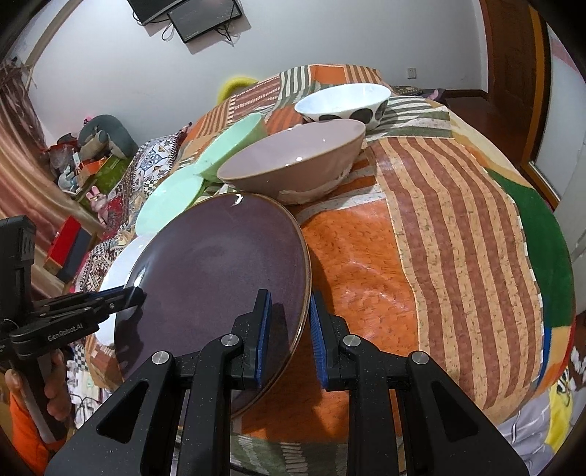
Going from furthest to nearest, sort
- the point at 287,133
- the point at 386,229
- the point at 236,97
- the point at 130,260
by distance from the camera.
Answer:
the point at 236,97 > the point at 130,260 > the point at 287,133 > the point at 386,229

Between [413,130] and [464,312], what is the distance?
0.204m

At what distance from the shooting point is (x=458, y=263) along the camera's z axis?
0.134 meters

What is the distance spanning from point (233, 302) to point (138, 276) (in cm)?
12.2

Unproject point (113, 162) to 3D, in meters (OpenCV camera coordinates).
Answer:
(-1.241, -0.579, 1.194)

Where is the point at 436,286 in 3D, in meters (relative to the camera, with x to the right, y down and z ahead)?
(0.105, 0.030, 0.132)

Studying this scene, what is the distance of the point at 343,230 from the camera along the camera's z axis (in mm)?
173

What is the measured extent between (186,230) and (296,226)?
120mm

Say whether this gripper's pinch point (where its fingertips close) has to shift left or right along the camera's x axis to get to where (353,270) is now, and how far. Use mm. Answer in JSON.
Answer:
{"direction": "right", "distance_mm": 46}

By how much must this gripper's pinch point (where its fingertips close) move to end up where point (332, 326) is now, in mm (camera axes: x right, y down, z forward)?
(17, -3, -43)

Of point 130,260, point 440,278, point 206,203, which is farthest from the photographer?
point 130,260

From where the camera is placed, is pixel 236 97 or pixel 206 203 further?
pixel 236 97

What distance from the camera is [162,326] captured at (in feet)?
0.529

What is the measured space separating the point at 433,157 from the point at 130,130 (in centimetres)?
189.4

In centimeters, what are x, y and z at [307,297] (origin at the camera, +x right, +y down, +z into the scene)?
(1.1, 2.8, 11.5)

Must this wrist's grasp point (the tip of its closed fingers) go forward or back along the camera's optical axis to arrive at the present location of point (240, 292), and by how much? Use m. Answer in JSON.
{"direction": "forward", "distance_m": 0.029}

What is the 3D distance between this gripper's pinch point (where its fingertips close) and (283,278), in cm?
1.9

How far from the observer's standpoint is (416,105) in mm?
270

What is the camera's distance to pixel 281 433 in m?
0.110

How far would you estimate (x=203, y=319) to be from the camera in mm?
157

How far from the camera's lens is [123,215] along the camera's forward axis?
2.476ft

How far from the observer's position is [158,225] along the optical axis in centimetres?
36.2

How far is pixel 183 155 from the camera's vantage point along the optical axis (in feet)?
2.026

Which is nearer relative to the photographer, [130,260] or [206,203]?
[206,203]

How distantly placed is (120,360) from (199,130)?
0.781 metres

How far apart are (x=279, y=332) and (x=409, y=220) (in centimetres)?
12.6

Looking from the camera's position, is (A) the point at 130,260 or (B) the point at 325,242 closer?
(B) the point at 325,242
